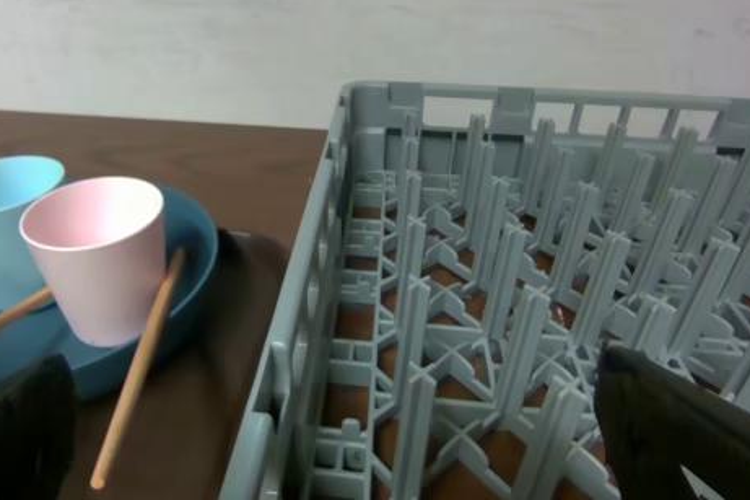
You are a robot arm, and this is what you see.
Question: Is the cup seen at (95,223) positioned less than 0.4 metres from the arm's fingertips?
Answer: Yep

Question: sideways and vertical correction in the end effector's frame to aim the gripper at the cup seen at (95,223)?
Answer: 0.144 metres left, then 0.076 metres down

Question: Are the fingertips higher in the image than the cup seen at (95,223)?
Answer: Nope

